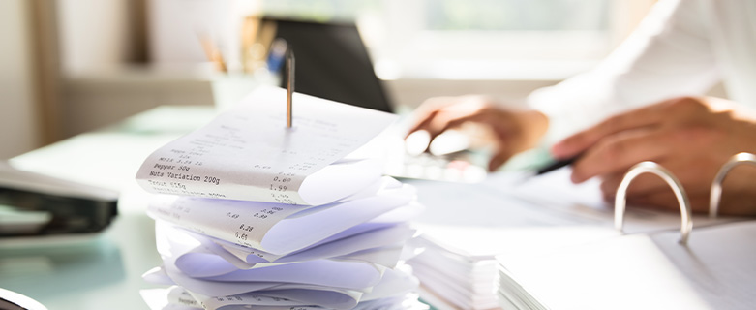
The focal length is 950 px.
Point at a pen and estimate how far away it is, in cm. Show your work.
Pixel: (557, 165)
Endpoints: (535, 173), (582, 154)
Apparent size = √((582 - 535)² + (173 - 154)²) = 51 px
Actual size ≈ 3.5 cm
Depth = focal length × actual size / apparent size = 950 × 3.5 / 51 = 65.2 cm
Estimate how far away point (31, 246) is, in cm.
57.3
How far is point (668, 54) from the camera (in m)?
0.86
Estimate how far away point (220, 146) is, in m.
0.45
